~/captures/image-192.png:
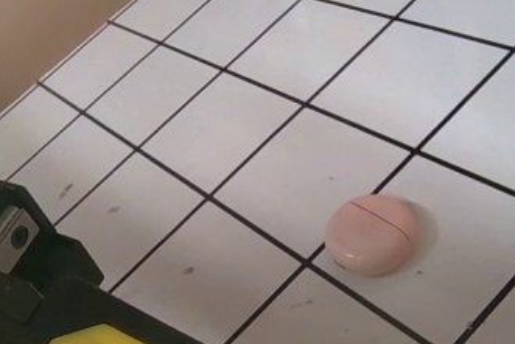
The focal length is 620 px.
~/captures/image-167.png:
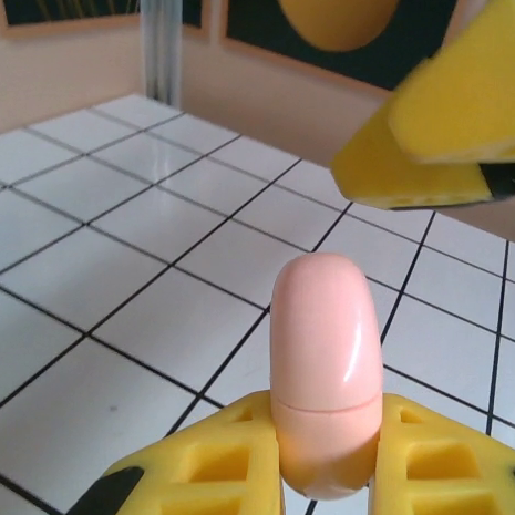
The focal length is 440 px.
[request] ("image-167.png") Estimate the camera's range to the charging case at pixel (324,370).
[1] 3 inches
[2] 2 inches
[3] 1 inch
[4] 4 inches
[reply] 1
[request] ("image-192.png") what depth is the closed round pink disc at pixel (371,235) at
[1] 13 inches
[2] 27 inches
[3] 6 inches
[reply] 1
